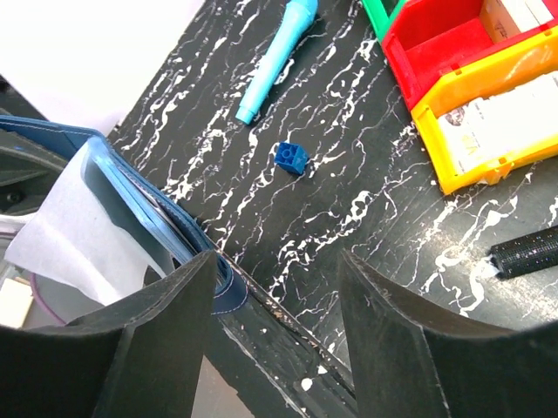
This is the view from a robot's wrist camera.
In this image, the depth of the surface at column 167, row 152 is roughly 65 cm.
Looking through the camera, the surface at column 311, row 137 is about 53 cm away.
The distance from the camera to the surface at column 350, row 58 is 53 cm.
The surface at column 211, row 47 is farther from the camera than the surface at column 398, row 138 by 20 cm.
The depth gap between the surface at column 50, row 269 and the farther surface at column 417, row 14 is 29 cm.
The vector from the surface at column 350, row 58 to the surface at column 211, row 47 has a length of 30 cm.
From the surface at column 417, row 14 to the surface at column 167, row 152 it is 47 cm.
